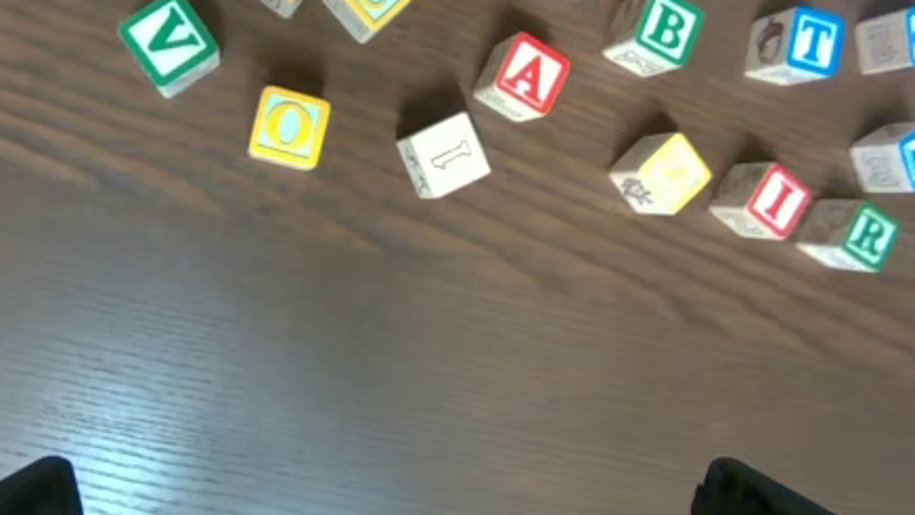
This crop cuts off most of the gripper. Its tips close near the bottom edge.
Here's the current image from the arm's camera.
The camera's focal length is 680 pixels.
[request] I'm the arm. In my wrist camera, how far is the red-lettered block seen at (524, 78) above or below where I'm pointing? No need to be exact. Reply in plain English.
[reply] Offset is 1 centimetre up.
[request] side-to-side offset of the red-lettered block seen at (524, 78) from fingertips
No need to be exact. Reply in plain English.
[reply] Looks like 7 centimetres right.
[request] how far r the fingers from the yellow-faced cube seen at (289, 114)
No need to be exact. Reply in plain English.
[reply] My estimate: 22 centimetres.
